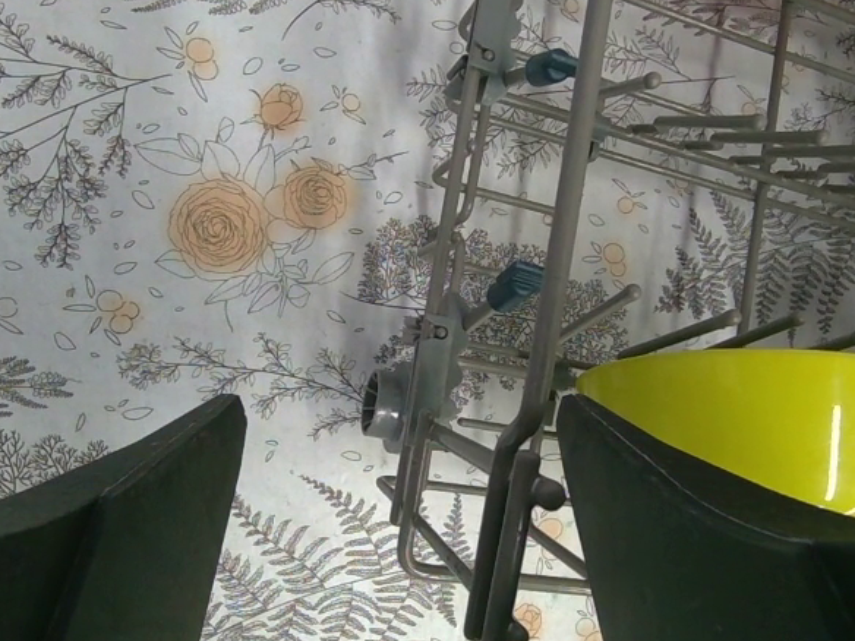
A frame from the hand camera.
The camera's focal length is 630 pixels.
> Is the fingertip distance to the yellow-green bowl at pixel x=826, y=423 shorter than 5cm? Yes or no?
no
